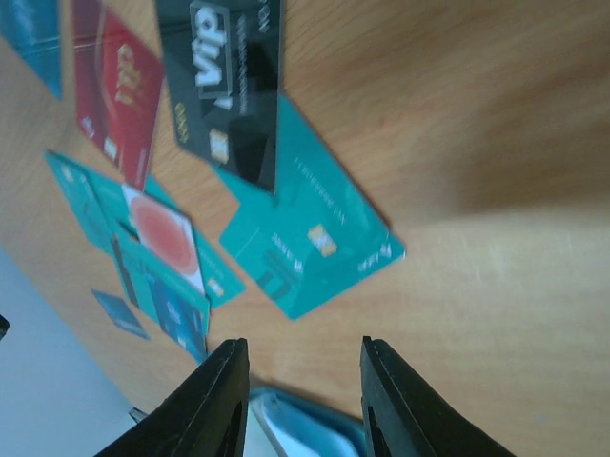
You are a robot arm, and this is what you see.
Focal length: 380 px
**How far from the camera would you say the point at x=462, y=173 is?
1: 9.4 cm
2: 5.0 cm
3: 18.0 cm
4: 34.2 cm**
1

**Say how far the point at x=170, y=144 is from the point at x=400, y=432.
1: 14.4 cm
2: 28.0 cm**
1

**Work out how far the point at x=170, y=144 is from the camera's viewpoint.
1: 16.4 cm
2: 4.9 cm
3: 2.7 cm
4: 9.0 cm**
1

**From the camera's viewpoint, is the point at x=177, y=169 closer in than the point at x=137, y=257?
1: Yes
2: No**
1

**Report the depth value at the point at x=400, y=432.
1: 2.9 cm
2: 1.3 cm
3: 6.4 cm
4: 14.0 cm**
3

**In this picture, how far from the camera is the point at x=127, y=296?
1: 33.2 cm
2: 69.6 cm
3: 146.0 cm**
1

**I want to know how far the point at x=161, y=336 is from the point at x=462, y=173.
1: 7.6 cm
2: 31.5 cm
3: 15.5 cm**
2

